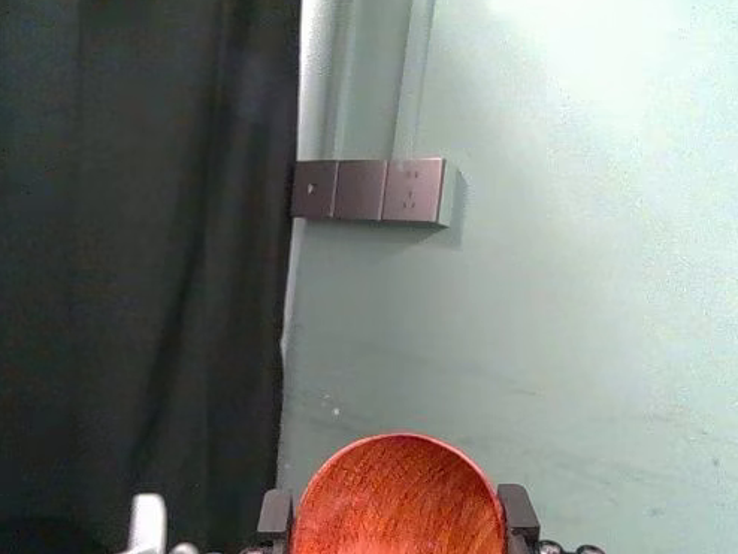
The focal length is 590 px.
Question: How far from the camera would you say the spot at pixel <239, 129> is, in inches?
Answer: 35.0

Question: Am I right that the spot at pixel <257, 486> is closer to the camera than the spot at pixel <695, 250>, or not? (Y/N)
Answer: N.

Question: Please tell me the depth of the spot at pixel <217, 260> as seen from the camera. Report lengths in inches.
Answer: 35.2

